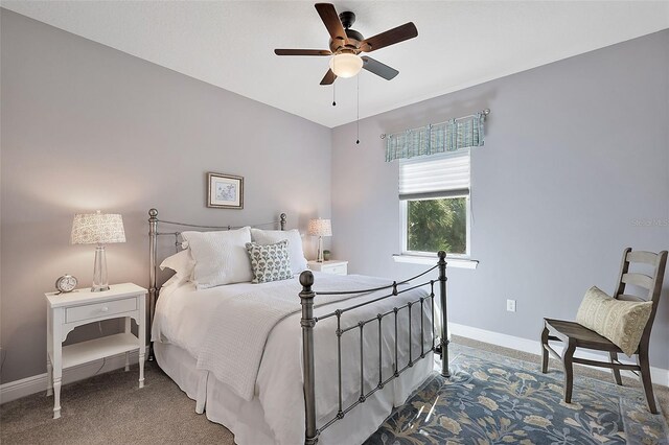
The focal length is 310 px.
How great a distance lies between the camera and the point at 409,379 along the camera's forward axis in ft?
7.29

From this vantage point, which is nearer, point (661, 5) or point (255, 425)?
point (255, 425)

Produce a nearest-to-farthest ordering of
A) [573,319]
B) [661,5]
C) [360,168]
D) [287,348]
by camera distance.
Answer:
[287,348] → [661,5] → [573,319] → [360,168]

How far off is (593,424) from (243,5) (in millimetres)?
3549

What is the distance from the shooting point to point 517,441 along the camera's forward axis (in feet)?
5.85

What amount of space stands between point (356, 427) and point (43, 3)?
137 inches

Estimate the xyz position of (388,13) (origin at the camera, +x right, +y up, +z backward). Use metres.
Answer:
(0.39, 1.51, -2.26)

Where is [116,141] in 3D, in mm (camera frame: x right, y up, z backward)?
(-1887, 701, -2715)

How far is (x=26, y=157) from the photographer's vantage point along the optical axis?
2.29m

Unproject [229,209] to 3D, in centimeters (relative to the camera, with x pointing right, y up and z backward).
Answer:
(-119, 15, -354)

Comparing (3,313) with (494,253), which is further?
(494,253)

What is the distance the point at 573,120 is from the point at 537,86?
48 cm

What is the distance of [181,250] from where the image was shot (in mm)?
3121

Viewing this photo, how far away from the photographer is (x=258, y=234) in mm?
3113

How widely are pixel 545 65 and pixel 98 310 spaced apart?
14.1 ft

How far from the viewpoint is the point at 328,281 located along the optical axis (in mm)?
2631

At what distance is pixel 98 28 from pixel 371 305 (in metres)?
2.96

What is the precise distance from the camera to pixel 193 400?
87.4 inches

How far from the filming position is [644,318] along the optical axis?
6.54 feet

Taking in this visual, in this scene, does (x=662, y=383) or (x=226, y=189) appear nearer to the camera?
(x=662, y=383)

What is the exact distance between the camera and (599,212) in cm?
268

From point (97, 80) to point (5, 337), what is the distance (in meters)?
2.07

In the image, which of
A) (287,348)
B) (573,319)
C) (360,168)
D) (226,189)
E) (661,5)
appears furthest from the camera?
(360,168)
